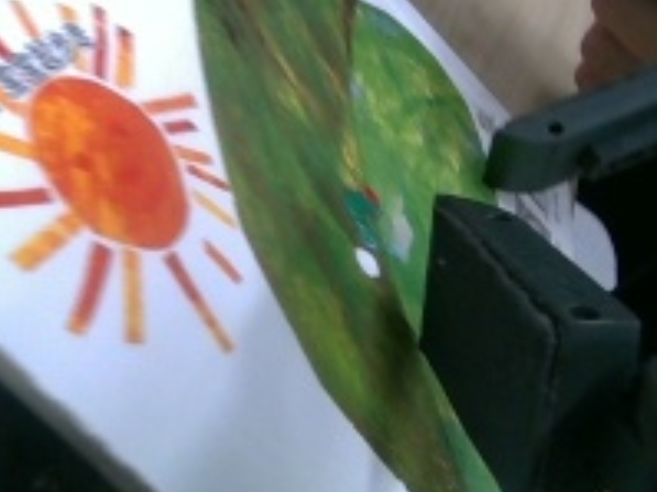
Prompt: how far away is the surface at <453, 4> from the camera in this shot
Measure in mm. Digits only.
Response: 269

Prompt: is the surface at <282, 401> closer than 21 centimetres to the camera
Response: Yes.

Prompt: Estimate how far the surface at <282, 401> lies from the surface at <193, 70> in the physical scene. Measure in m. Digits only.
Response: 0.059

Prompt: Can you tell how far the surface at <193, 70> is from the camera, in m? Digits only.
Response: 0.118

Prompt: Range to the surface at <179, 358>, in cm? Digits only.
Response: 7.8

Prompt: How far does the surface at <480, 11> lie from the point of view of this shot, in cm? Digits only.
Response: 28.4

